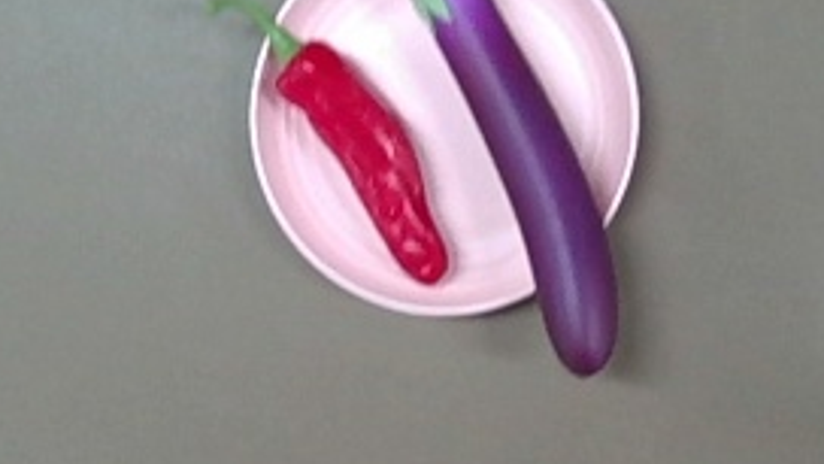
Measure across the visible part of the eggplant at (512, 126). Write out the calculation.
Physical size: about 3.7 cm
Endpoints: (481, 139), (551, 110)
Size in the image = sqrt((551 - 481)^2 + (139 - 110)^2) = 76 px
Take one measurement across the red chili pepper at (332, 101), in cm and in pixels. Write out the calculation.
Physical size: about 16.1 cm
Endpoints: (261, 5), (446, 256)
Size in the image = sqrt((446 - 261)^2 + (256 - 5)^2) = 312 px
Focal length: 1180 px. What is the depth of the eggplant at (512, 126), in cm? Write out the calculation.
Distance = focal length * physical size / size in the image = 1180 * 3.7 / 76 = 57.4 cm
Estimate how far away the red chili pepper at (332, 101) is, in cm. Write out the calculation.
Distance = focal length * physical size / size in the image = 1180 * 16.1 / 312 = 60.9 cm
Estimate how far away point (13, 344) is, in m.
0.651
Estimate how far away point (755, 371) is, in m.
0.622
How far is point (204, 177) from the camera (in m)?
0.634
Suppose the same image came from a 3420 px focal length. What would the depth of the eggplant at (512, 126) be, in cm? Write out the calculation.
Distance = focal length * physical size / size in the image = 3420 * 3.7 / 76 = 166.5 cm
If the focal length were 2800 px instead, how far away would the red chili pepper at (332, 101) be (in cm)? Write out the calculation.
Distance = focal length * physical size / size in the image = 2800 * 16.1 / 312 = 144.5 cm
